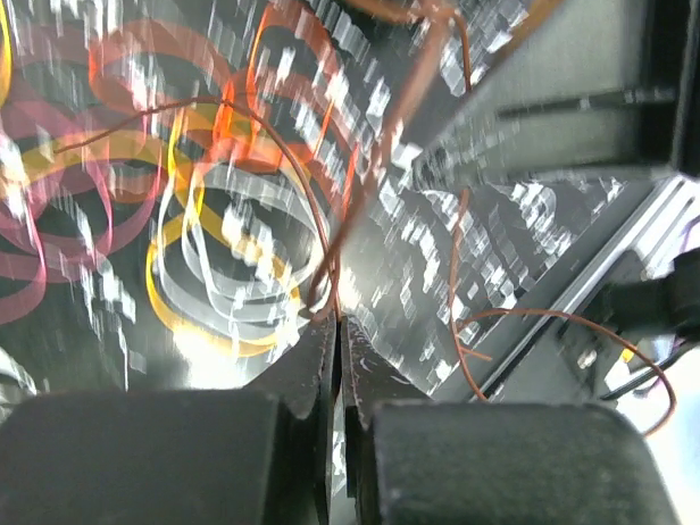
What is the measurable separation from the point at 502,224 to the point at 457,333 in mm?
133

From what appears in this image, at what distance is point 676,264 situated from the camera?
414 mm

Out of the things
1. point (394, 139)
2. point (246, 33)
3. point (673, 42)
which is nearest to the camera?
point (673, 42)

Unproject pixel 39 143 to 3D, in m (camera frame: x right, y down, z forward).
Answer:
(-0.191, -0.073, 0.269)

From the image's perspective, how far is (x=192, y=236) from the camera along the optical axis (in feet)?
0.985

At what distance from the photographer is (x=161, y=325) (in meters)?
0.278

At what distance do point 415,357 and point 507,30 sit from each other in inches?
16.56

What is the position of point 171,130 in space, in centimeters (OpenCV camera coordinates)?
(-12.6, -9.3, 31.0)

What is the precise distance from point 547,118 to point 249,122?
0.249 meters

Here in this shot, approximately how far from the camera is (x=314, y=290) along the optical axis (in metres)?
0.331

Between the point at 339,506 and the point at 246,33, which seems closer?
the point at 339,506

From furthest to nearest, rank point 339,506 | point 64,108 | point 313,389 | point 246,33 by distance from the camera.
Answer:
point 246,33 > point 339,506 > point 64,108 > point 313,389

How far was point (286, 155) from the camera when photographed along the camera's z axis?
0.345m

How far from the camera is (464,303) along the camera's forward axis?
40.3 centimetres

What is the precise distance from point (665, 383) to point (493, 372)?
253 mm

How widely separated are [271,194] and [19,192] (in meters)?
0.156

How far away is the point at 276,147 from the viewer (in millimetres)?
347

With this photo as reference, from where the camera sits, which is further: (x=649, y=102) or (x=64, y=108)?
(x=64, y=108)

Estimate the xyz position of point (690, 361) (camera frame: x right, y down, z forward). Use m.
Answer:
(0.442, 0.129, 0.571)

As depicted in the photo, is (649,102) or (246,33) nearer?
(649,102)

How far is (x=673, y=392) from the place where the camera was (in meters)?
0.525

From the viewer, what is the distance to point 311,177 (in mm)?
357

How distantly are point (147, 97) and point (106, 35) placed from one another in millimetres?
50
